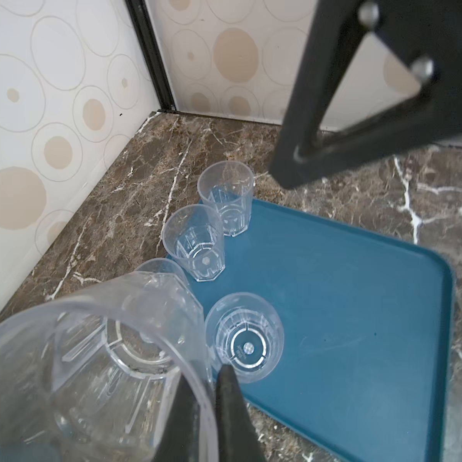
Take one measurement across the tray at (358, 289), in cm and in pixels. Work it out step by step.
Actual size ≈ 27.2 cm
Opposite edges: (297, 432), (356, 227)
Size in pixels = √((356 - 297)² + (432 - 227)²) = 213 px
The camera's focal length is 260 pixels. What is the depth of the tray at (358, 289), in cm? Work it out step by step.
Depth = focal length · actual size / size in pixels = 260 · 27.2 / 213 = 33.2 cm
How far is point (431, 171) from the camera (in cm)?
43.5
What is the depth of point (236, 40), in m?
0.539
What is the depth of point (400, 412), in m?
0.284
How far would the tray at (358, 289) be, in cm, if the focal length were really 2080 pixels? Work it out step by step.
Depth = focal length · actual size / size in pixels = 2080 · 27.2 / 213 = 265.6 cm
